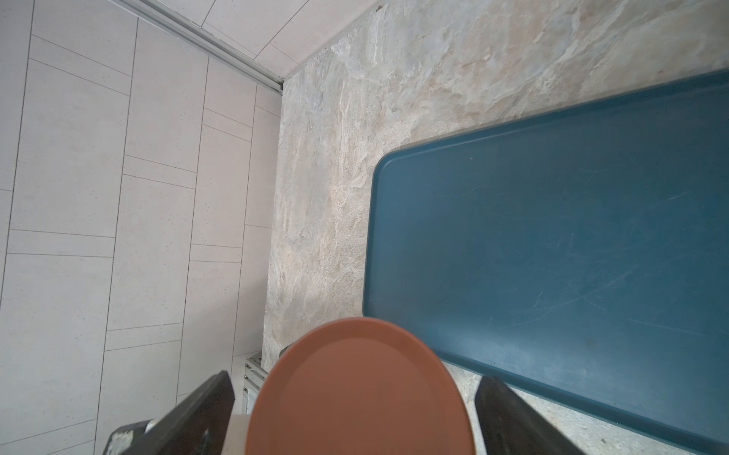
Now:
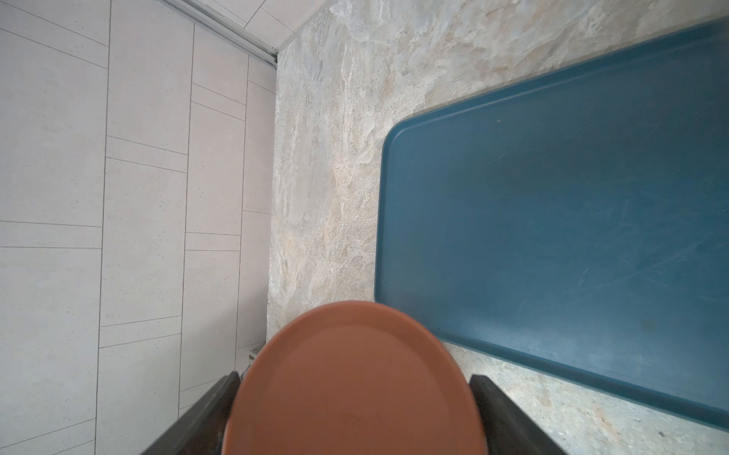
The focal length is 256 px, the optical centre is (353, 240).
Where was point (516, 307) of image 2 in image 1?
[484, 324]
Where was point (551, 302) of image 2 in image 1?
[513, 320]
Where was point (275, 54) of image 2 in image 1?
[281, 82]
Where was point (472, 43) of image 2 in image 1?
[450, 89]
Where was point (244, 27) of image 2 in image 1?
[253, 59]
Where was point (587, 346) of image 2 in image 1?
[543, 361]
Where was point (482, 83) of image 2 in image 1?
[458, 124]
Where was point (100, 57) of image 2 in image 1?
[123, 86]
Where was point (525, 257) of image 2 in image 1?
[492, 279]
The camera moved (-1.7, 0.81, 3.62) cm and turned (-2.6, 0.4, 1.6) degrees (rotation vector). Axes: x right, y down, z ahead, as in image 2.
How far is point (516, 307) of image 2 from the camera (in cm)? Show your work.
Match in image 1: (484, 324)
Lens distortion: small
With the camera's turn undone = (484, 324) rotated by (2.6, -0.4, -1.6) degrees = (482, 307)
Shift in x = 482 - 516 = -34 px
Pixels from centre = 482 - 353 = 129 px
Depth = (focal length · move right - pixels from centre · move ahead) / shift = (256 · (-1.7) - 129 · 3.62) / (-34) = (-435.2 - 466.98) / (-34) = -902.18 / (-34) = 26.5 cm
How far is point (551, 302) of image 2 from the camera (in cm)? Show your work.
Match in image 1: (513, 320)
Lens distortion: small
With the camera's turn undone = (513, 320) rotated by (2.6, -0.4, -1.6) degrees = (511, 303)
Shift in x = 511 - 551 = -40 px
Pixels from centre = 511 - 353 = 158 px
Depth = (focal length · move right - pixels from centre · move ahead) / shift = (256 · (-1.7) - 158 · 3.62) / (-40) = (-435.2 - 571.96) / (-40) = -1007.16 / (-40) = 25.2 cm
